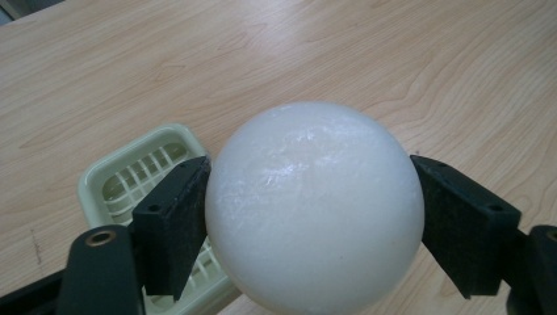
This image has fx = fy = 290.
[INFO] measured depth of the small pale green slatted tray at [141, 173]: 21 cm
[INFO] farther target (the white ball at [314, 208], the spot at pixel [247, 45]): the spot at pixel [247, 45]
[INFO] the spot at pixel [71, 45] depth from viewpoint: 30 cm
[INFO] depth gap the spot at pixel [87, 79] vs the spot at pixel [400, 288]: 9 cm
[INFO] measured depth of the spot at pixel [501, 251]: 7 cm
[INFO] the white ball at [314, 208]–the small pale green slatted tray at [141, 173] distance: 18 cm
[INFO] measured distance the spot at pixel [71, 45] to the spot at pixel [400, 288]: 38 cm
